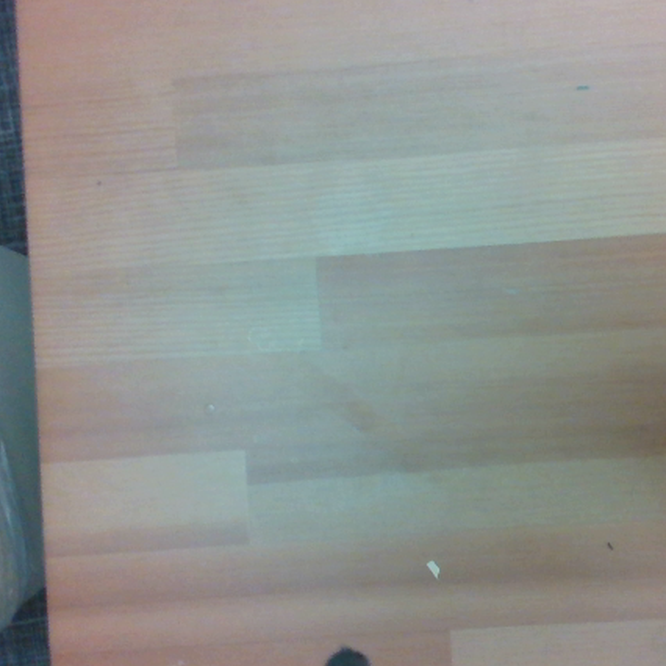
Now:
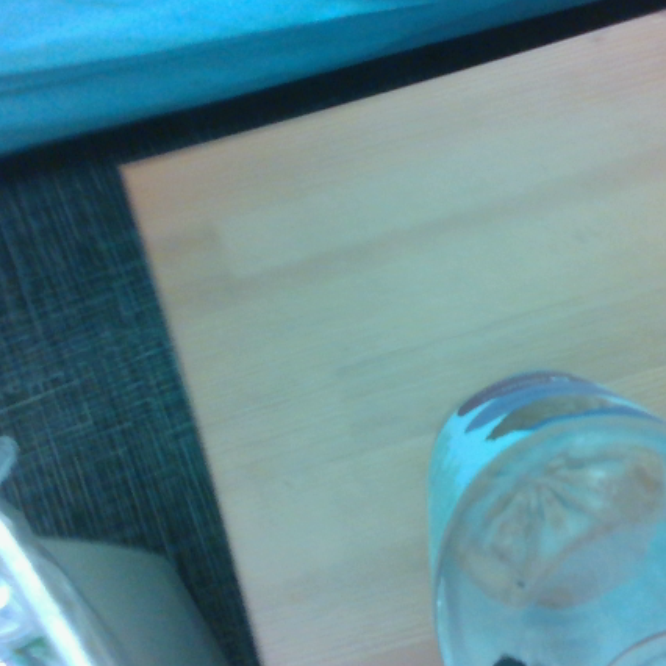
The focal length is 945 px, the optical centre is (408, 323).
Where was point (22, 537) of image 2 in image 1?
out of view
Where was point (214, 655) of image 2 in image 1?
hidden
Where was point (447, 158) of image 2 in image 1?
out of view
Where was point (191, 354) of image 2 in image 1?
[32, 25]
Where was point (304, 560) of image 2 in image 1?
[106, 260]
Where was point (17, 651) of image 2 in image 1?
out of view
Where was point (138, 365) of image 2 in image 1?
hidden
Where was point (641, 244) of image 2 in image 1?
[527, 16]
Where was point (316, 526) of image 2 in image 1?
[126, 230]
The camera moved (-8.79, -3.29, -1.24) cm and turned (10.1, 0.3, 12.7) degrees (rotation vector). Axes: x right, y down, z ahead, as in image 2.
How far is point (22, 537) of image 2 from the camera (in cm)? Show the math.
Match in image 1: out of view, so can't triangulate
Depth by eye ≈ 55.5 cm
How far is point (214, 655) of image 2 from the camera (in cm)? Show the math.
Match in image 1: hidden, so can't triangulate
Depth by eye ≈ 89.0 cm
